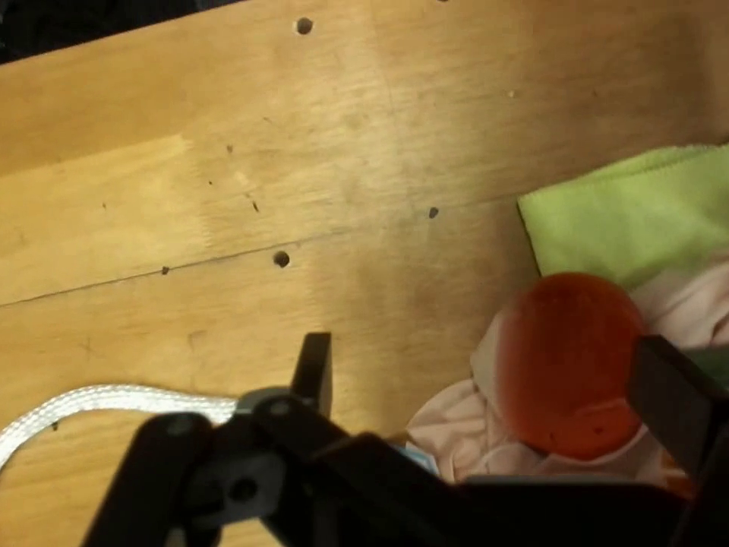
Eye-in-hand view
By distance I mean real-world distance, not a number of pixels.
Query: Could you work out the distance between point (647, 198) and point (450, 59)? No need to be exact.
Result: 13 cm.
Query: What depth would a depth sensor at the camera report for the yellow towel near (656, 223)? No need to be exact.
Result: 29 cm.
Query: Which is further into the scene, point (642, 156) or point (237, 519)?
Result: Point (642, 156).
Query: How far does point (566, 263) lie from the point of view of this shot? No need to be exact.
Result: 29 cm.
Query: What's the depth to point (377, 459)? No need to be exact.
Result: 9 cm.
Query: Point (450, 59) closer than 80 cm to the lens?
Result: Yep.
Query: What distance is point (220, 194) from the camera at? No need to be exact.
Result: 33 cm.
